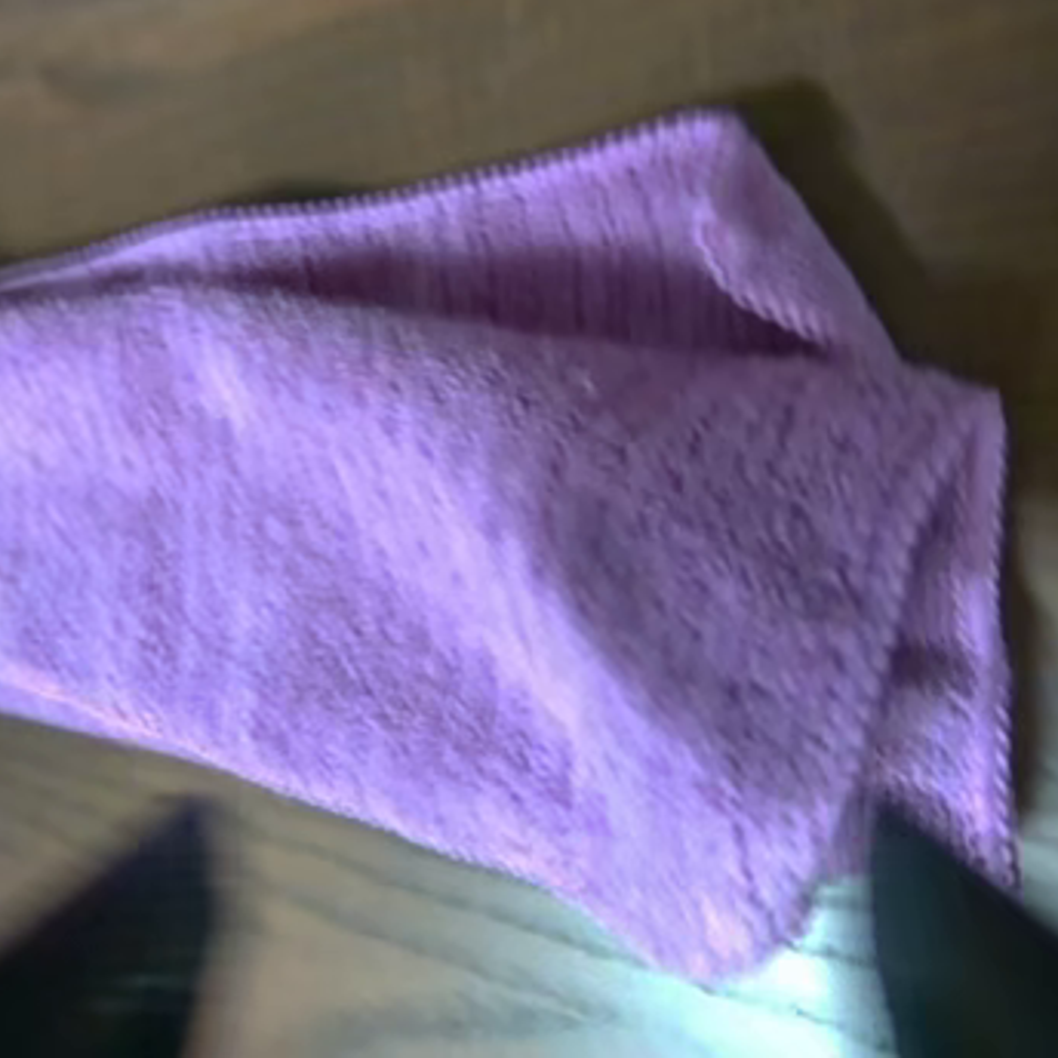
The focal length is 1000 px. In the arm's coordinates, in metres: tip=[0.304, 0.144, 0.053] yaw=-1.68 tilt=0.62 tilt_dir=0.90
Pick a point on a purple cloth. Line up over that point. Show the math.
Purple cloth: pixel (441, 499)
Where the gripper would land: (656, 763)
Gap right in the image ≈ -0.040 m
Gap up in the image ≈ 0.029 m
Image right, in the arm's axes = (cos(yaw), sin(yaw)) = (cos(-1.68), sin(-1.68)) = (-0.109, -0.994)
Image up, in the arm's axes = (-sin(yaw), cos(yaw)) = (0.994, -0.109)
Move = gap right * image right + gap up * image up = -0.040 * (-0.109, -0.994) + 0.029 * (0.994, -0.109) = (0.033, 0.037) m
New position = tip + move = (0.304, 0.144) + (0.033, 0.037) = (0.337, 0.181) m
Distance to move = sqrt(0.033^2 + 0.037^2) = 0.050 m
Lined up before moving (within 0.02 m)? 0.050 >= 0.02, so no
